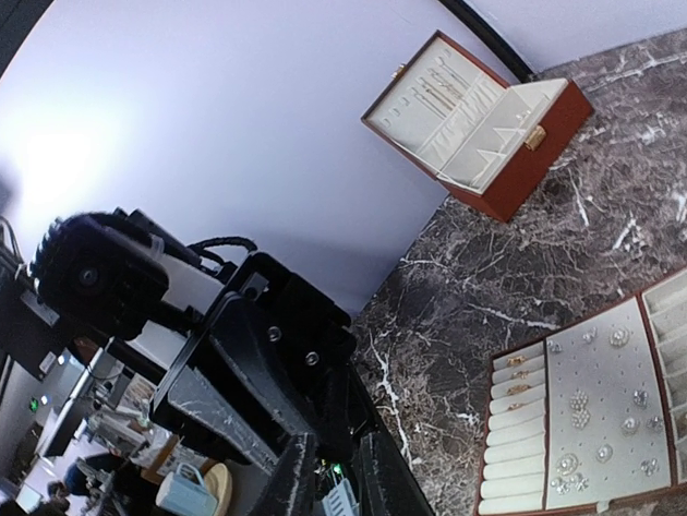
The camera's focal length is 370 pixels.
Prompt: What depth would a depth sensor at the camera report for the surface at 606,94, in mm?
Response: 422 mm

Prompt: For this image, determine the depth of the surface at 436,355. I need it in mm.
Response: 439 mm

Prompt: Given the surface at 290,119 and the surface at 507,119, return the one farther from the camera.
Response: the surface at 290,119

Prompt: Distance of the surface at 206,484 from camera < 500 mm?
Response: no

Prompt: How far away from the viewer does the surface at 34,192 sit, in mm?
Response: 569 mm

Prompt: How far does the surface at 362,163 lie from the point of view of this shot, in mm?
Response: 708 mm

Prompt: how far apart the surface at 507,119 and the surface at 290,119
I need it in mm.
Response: 390 mm

